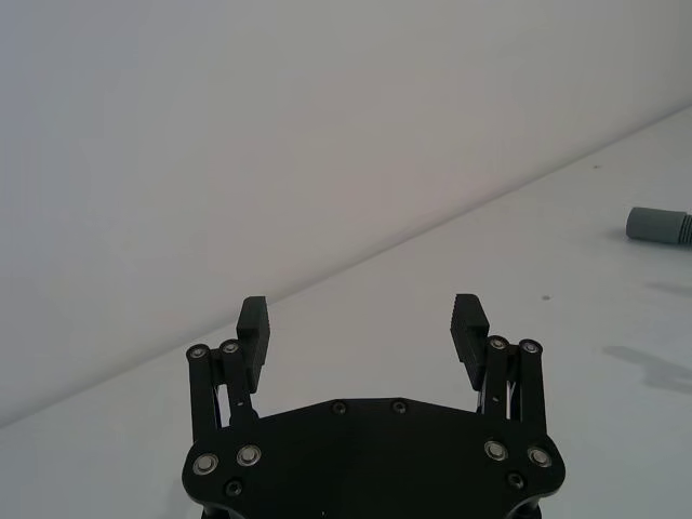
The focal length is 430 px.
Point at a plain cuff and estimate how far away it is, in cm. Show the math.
Pixel: (659, 226)
Edge pixels: (658, 243), (661, 210)
Span in the image = √((661 − 658)² + (243 − 210)²) = 33 px
Actual span ≈ 3.0 cm
Depth = focal length × actual span ÷ span in the image = 430 × 3.0 ÷ 33 = 39.1 cm
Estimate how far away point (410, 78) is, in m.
0.408
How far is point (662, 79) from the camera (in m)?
0.599
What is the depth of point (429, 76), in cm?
41.7
